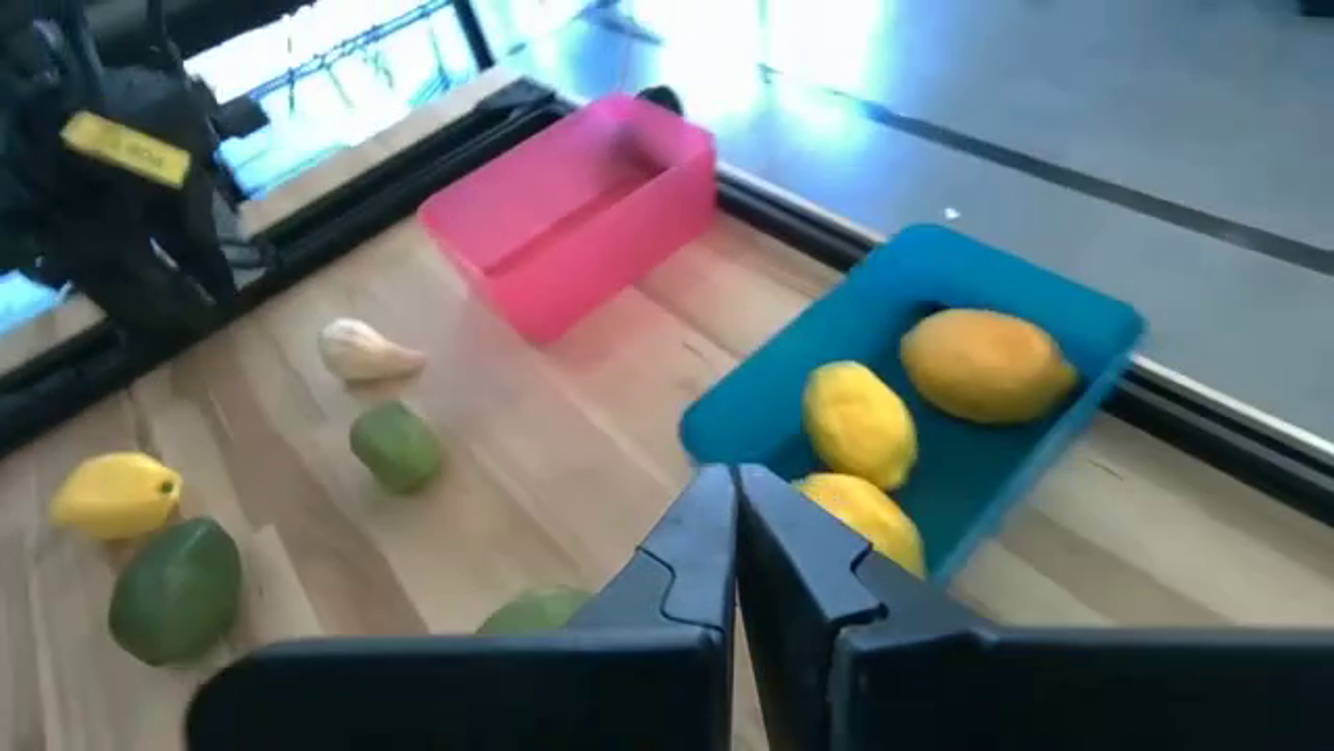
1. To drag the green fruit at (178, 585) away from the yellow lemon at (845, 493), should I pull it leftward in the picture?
yes
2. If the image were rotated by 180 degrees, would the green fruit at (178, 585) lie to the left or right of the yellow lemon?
right
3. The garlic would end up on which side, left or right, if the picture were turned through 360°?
left
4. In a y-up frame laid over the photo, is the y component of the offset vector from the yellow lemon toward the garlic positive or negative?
positive
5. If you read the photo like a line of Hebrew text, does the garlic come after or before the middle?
after
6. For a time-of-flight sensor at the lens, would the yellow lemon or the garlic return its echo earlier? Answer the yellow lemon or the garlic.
the yellow lemon
